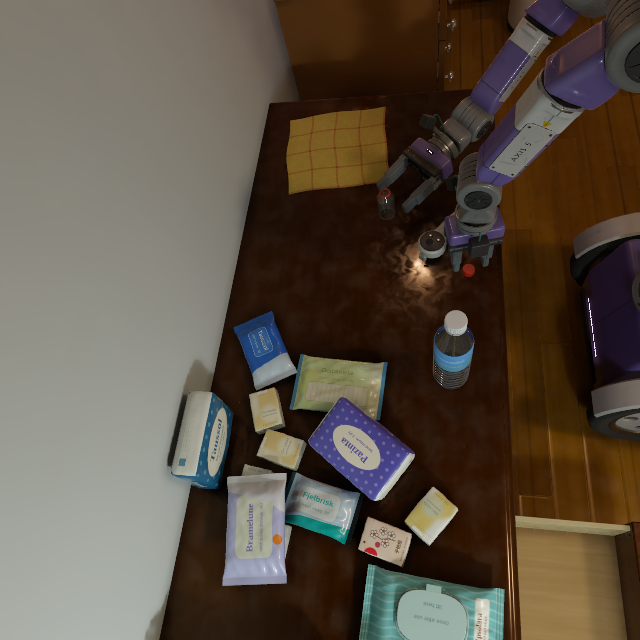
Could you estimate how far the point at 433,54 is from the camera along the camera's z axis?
1.47 meters

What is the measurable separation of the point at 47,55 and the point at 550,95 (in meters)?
0.59

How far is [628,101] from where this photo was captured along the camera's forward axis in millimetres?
2031

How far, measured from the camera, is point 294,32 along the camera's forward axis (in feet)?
4.79

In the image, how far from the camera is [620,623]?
125.3 cm

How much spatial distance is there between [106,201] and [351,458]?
1.773ft

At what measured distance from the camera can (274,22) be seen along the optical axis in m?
1.44

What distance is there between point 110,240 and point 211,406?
33.2 cm

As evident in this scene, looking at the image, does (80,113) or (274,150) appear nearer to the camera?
(80,113)

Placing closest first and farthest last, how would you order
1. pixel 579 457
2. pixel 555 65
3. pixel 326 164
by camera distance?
1. pixel 555 65
2. pixel 326 164
3. pixel 579 457

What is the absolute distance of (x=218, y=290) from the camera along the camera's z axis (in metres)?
1.09

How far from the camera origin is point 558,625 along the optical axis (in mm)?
1273

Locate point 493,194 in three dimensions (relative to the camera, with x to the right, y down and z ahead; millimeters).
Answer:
(261, -189, 803)

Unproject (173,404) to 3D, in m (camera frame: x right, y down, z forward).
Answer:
(-0.249, 0.144, 0.909)

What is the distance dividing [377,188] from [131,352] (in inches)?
26.91

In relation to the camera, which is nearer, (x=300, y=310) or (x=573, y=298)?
(x=300, y=310)

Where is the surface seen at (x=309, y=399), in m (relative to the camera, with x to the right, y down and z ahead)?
(-0.019, 0.147, 0.989)

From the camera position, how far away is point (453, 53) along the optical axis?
2319 millimetres

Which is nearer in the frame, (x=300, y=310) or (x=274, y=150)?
(x=300, y=310)

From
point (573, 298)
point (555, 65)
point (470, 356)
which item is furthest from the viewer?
point (573, 298)

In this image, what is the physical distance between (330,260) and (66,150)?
60.7 centimetres

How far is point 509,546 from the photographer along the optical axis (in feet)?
2.76

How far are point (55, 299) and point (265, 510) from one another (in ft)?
1.57
